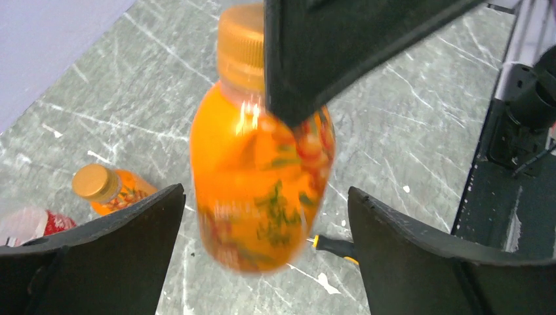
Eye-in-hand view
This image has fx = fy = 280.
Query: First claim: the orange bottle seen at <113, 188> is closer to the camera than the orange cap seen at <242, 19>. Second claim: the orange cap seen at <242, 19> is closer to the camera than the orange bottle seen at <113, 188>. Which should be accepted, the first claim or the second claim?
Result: The second claim
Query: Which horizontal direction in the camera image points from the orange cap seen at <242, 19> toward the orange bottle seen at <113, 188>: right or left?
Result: Left
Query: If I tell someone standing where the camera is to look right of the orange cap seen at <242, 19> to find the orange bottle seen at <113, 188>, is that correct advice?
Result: No
